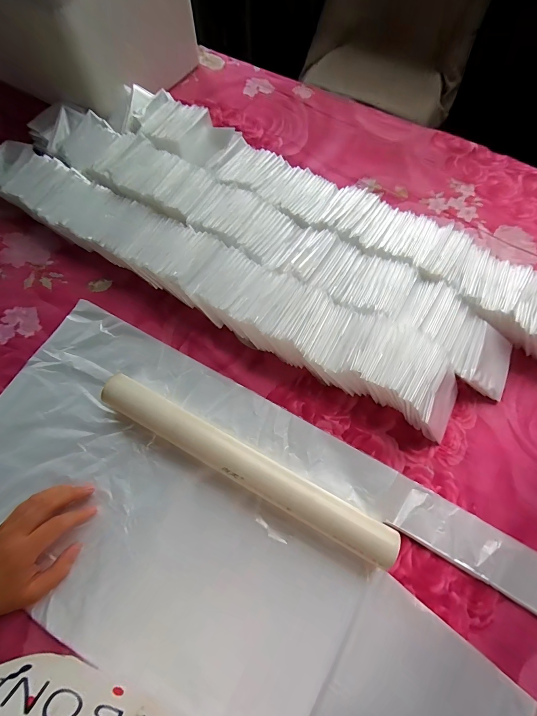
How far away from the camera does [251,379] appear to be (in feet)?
1.372

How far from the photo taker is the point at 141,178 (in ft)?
1.489

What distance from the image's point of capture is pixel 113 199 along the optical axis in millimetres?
454

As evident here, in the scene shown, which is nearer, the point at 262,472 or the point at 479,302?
the point at 262,472

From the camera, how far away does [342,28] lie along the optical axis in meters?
0.980

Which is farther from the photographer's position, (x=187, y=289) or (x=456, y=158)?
(x=456, y=158)

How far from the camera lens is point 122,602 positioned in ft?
1.060

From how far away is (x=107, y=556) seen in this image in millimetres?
335

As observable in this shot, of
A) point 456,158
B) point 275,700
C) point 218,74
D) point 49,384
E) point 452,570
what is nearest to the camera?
point 275,700

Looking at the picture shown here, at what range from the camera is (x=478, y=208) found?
51.1cm

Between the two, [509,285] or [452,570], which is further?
[509,285]

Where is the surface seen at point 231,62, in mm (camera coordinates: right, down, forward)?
(-74, -594, 634)

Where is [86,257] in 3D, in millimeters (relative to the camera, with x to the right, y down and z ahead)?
(-267, -147, 462)

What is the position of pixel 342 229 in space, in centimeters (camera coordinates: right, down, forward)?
(10.2, -17.7, 43.5)

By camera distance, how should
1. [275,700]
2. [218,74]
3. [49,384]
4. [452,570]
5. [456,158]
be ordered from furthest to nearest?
[218,74] > [456,158] > [49,384] > [452,570] > [275,700]

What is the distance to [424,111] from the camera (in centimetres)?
87.1

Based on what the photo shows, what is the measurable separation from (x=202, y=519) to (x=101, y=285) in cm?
34.7

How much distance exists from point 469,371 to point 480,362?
1.8cm

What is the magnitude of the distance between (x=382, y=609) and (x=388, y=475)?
13.1 cm

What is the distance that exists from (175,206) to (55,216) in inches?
6.71

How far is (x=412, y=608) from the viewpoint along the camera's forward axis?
0.322 metres

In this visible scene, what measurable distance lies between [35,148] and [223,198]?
0.295 meters

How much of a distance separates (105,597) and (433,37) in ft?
4.627
